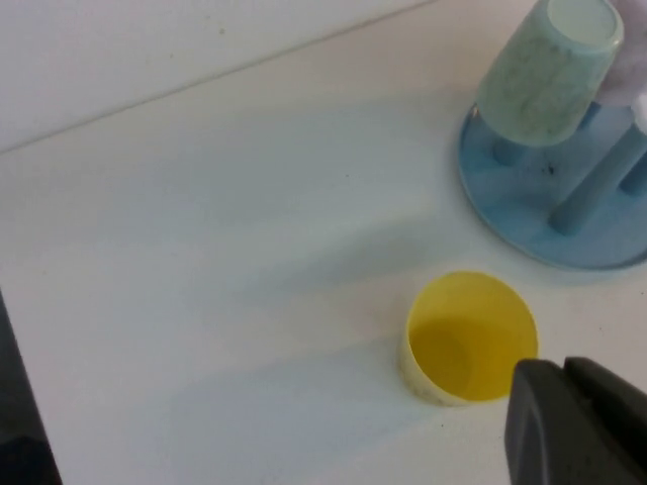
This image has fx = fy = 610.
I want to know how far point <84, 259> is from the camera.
19.3 inches
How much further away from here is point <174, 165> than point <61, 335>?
2.8 inches
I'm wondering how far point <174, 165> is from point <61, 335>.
6.7 inches
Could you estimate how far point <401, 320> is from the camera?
18.5 inches
